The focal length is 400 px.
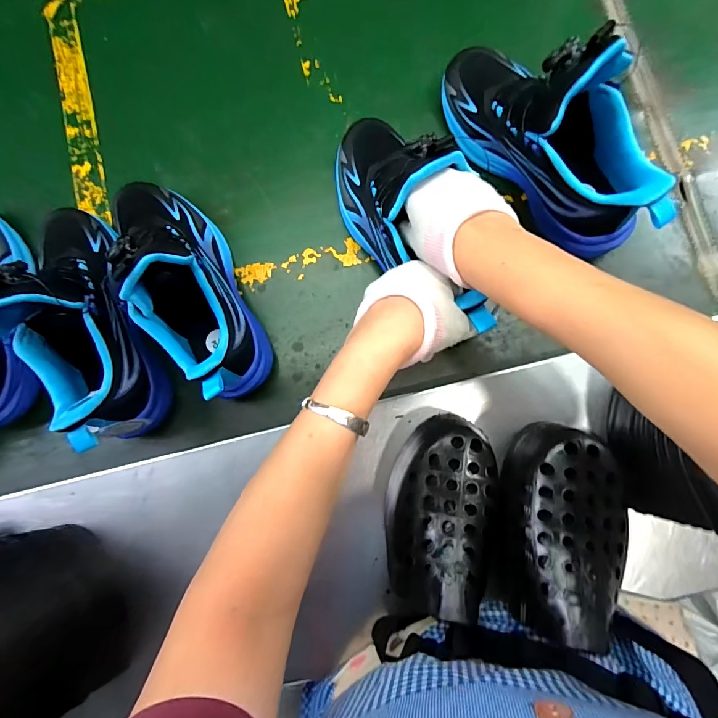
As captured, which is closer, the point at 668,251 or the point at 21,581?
the point at 21,581

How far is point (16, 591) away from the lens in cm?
31.7

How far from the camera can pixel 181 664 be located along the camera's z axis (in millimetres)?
214

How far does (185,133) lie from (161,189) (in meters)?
0.103

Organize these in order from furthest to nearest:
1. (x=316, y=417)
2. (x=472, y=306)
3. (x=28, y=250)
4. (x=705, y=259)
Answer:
1. (x=28, y=250)
2. (x=705, y=259)
3. (x=472, y=306)
4. (x=316, y=417)

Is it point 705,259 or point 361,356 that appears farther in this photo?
point 705,259

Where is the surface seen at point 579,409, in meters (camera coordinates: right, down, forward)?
(0.213, 0.049, 0.384)

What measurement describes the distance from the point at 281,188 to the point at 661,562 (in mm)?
652

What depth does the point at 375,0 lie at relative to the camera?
19.14 inches

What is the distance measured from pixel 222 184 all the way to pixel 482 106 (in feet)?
0.963

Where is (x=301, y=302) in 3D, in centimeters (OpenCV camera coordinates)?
(-6.4, -6.3, 44.3)

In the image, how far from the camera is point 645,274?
41.8 centimetres

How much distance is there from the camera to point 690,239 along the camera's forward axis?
0.418m

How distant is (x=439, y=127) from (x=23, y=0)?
2.043 ft

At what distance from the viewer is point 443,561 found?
0.301 m

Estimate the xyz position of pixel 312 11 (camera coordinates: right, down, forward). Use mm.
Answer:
(-57, -425, 487)

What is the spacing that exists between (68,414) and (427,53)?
1.771 feet

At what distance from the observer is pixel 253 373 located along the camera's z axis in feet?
1.311

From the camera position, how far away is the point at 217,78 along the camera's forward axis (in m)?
0.486

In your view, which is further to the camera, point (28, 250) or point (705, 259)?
point (28, 250)

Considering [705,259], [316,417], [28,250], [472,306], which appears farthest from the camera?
[28,250]

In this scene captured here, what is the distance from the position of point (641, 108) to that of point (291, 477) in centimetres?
53.0

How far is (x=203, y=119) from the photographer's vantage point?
48.1cm
